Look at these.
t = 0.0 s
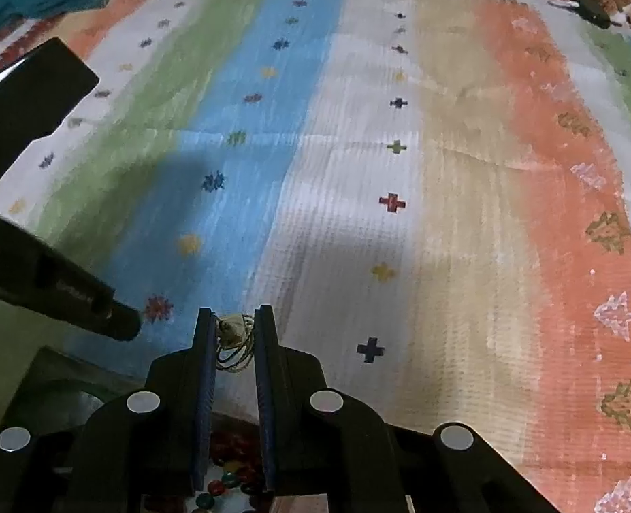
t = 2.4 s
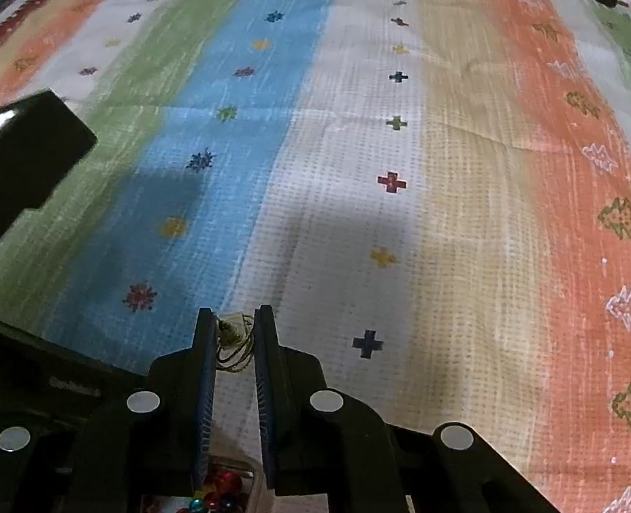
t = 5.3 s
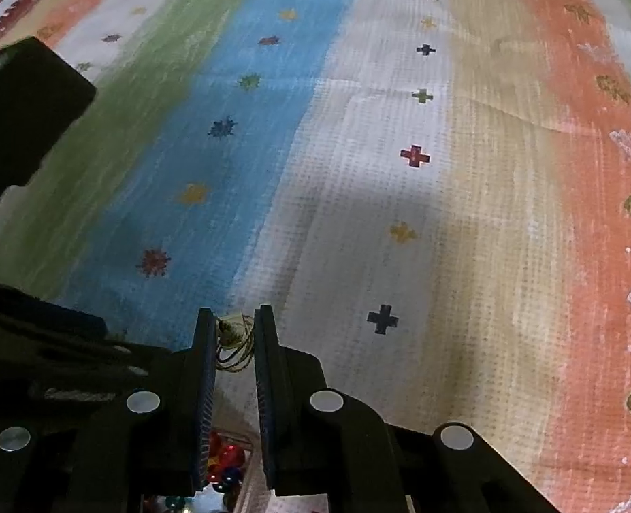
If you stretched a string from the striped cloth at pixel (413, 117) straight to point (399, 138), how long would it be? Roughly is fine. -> Straight line: 0.02 m.
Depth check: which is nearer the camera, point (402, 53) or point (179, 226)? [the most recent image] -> Point (179, 226), I think.
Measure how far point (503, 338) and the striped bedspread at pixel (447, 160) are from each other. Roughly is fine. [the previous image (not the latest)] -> Around 0.13 m.
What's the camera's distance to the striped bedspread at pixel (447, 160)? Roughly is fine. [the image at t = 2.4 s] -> Roughly 0.29 m from the viewpoint.
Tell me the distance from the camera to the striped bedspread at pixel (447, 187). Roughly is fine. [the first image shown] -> Around 0.31 m.
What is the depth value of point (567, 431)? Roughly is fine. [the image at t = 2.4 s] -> Close to 0.20 m.
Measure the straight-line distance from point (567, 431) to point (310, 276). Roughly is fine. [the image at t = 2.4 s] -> It's about 0.19 m.
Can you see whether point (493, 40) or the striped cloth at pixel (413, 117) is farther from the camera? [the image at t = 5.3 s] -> Point (493, 40) is the more distant one.
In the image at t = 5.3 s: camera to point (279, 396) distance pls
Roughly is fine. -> The camera is 0.09 m from point (279, 396).
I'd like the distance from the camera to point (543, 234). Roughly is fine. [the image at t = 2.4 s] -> About 0.26 m from the camera.
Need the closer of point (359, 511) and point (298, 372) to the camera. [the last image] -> It's point (359, 511).
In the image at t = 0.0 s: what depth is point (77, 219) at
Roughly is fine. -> About 0.31 m from the camera.
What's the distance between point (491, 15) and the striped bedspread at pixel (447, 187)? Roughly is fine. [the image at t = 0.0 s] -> Straight line: 0.37 m.
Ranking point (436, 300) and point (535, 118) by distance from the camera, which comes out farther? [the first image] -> Point (535, 118) is more distant.
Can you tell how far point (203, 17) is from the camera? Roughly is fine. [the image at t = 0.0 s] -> 0.50 m from the camera.
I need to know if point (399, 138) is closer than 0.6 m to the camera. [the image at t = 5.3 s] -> Yes
